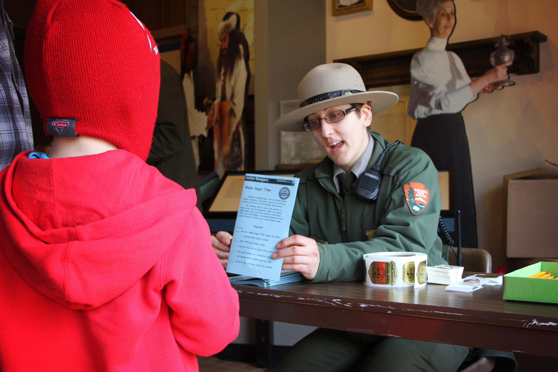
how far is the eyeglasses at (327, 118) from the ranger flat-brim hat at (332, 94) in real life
0.08 metres.
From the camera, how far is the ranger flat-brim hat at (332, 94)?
2.09 metres.
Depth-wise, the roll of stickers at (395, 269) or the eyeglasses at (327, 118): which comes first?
The roll of stickers.
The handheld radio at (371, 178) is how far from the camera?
2.05 metres.
